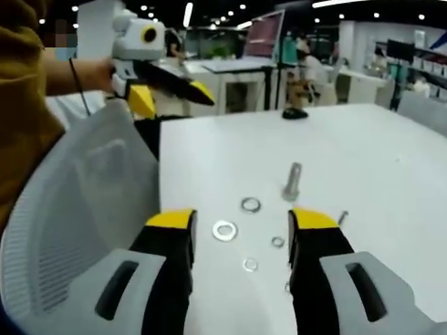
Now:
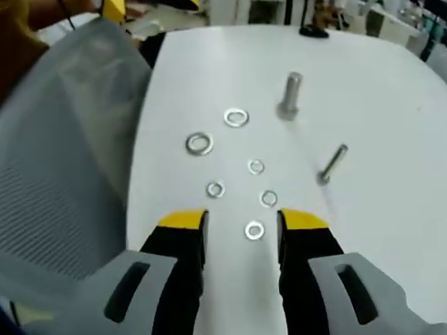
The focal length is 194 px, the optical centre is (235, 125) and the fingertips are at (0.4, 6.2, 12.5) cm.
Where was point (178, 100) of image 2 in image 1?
[194, 193]
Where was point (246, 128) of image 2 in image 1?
[260, 212]
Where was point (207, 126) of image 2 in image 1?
[227, 214]
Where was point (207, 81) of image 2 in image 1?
[216, 174]
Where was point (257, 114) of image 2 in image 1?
[266, 199]
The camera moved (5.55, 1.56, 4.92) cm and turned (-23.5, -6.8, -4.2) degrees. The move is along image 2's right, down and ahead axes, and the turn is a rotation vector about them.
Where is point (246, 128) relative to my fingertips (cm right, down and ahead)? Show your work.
Match in image 1: (260, 212)
Lens distortion: small
Without the rotation = (260, 212) rotated by (23.5, 6.8, 4.2) degrees = (278, 130)
Disparity in x = 278 - 246 = 32 px
Pixels from centre = 278 - 235 = 43 px
Depth = (focal length * move right - pixels from centre * move ahead) / disparity = (194 * 5.55 - 43 * 4.92) / 32 = (1076.7 - 211.56) / 32 = 865.14 / 32 = 27.0 cm
Right of the camera = (x - centre x) * depth / focal length = (246 - 235) * 27.0 / 194 = 1.5 cm
Down from the camera = (y - centre y) * depth / focal length = (128 - 125) * 27.0 / 194 = 0.4 cm
Offset = (right, down, depth) - fingertips = (1.5, 0.4, 27.0) - (0.4, 6.2, 12.5) = (1.1, -5.8, 14.5) cm
Would the fingertips close on that exact spot? no
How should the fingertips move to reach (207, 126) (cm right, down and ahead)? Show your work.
Match in image 1: (227, 214)
Lens distortion: small
Without the rotation = (227, 214) rotated by (23.5, 6.8, 4.2) degrees = (247, 129)
Disparity in x = 247 - 207 = 40 px
Pixels from centre = 247 - 235 = 12 px
Depth = (focal length * move right - pixels from centre * move ahead) / disparity = (194 * 5.55 - 12 * 4.92) / 40 = (1076.7 - 59.04) / 40 = 1017.66 / 40 = 25.4 cm
Right of the camera = (x - centre x) * depth / focal length = (207 - 235) * 25.4 / 194 = -3.7 cm
Down from the camera = (y - centre y) * depth / focal length = (126 - 125) * 25.4 / 194 = 0.1 cm
Offset = (right, down, depth) - fingertips = (-3.7, 0.1, 25.4) - (0.4, 6.2, 12.5) = (-4.1, -6.1, 12.9) cm
Would the fingertips close on that exact spot? no
